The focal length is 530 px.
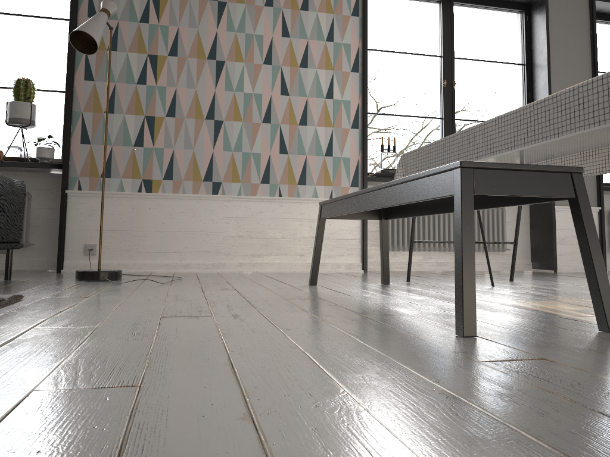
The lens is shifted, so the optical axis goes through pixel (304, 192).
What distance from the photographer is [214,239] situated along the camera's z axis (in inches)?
160

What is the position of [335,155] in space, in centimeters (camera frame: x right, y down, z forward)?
(25, -31, 436)

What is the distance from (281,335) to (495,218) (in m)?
3.96

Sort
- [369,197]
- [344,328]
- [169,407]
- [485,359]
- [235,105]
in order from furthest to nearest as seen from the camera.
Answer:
[235,105] > [369,197] > [344,328] > [485,359] > [169,407]

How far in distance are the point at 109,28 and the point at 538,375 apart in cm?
314

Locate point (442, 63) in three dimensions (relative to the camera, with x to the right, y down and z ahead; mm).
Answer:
(1274, -1194, 4889)

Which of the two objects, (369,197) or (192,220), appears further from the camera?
(192,220)

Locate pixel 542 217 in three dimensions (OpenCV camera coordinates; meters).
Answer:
(2.19, 0.23, 4.86)

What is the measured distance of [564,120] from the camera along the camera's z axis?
186 cm

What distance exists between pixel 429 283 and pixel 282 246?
1404 mm

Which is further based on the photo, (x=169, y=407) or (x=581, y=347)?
(x=581, y=347)

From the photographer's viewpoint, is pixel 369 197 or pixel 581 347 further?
pixel 369 197

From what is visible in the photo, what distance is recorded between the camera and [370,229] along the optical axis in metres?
4.68

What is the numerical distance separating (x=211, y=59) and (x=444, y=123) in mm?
2154

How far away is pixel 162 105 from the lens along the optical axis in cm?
409

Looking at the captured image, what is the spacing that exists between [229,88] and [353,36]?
117cm

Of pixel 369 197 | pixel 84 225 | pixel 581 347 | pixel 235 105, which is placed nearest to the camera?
pixel 581 347

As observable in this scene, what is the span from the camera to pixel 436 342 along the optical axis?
125 centimetres

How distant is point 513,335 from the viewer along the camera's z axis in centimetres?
136

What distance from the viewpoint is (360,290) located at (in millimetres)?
2597

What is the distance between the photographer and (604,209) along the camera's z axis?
4859 mm

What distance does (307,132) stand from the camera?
4.33 metres

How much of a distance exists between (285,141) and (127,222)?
4.51 feet
